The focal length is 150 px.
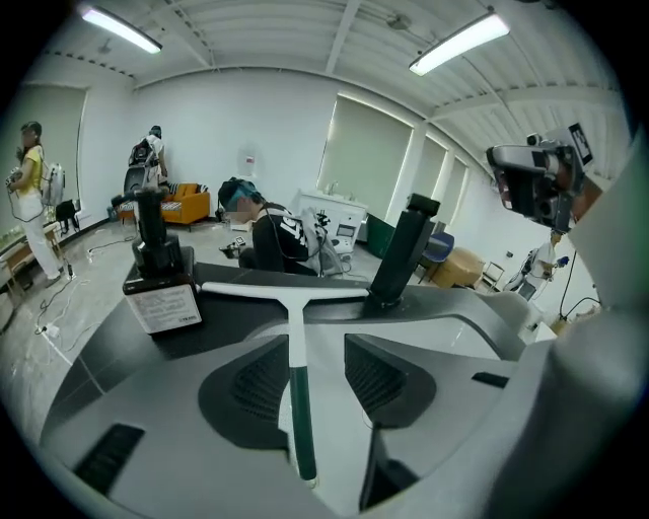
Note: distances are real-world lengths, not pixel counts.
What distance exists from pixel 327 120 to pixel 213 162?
85.98 inches

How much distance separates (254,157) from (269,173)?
39.9 centimetres

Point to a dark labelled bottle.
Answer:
(158, 274)

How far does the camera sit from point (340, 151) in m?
2.489

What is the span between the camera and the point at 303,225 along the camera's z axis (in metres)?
0.877

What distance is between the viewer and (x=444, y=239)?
2.241 m

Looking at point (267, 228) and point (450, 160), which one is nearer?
point (267, 228)

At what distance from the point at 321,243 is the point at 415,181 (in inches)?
133.63

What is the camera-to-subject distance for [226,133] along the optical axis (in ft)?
6.434

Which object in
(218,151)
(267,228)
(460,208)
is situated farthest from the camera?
(460,208)

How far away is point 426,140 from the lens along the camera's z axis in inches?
100.59

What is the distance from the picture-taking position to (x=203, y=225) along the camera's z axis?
2372 millimetres

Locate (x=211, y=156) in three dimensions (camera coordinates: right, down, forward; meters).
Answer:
(-2.067, -1.870, 2.096)

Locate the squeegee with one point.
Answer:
[292,335]

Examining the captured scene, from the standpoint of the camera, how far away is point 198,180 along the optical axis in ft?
7.360

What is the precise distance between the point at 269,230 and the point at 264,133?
2565mm

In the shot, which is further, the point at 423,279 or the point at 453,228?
the point at 453,228

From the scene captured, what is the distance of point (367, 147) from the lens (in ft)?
8.258

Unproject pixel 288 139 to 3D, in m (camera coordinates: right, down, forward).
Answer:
(-0.633, -2.079, 2.221)
